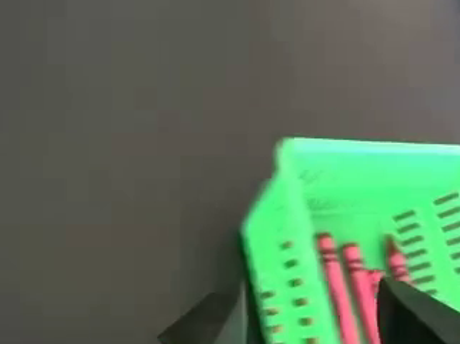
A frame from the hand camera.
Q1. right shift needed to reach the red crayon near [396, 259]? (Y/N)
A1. Y.

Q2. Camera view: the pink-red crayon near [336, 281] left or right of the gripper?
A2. right

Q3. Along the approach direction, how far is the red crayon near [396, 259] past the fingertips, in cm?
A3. 12.5

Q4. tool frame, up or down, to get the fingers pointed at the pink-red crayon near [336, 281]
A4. down

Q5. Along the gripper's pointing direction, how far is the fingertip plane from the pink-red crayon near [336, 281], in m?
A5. 0.097

